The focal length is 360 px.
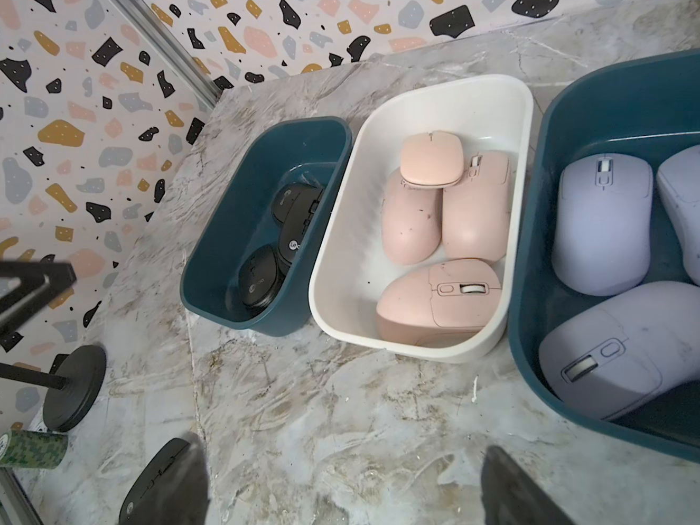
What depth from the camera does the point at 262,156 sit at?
46.2cm

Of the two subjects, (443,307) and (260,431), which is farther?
(260,431)

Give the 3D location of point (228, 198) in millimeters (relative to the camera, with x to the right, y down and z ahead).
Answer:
(-150, -73, 436)

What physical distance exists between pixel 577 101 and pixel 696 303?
6.17 inches

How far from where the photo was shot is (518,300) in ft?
0.724

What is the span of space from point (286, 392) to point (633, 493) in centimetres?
27.0

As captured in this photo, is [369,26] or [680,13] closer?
[680,13]

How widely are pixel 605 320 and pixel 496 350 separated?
0.255 feet

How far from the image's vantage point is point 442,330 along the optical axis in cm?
27.6

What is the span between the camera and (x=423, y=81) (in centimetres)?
45.4

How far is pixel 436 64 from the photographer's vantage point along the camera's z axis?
0.458 m

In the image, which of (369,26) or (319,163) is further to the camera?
(369,26)

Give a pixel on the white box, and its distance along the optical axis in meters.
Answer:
(461,115), 0.355 meters

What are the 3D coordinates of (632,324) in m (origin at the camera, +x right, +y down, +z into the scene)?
(0.166, 0.034, 0.211)

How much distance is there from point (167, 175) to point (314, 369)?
579mm

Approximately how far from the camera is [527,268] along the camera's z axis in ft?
0.758

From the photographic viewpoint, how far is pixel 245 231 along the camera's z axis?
1.501 ft

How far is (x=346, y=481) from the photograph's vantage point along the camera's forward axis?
0.287 meters
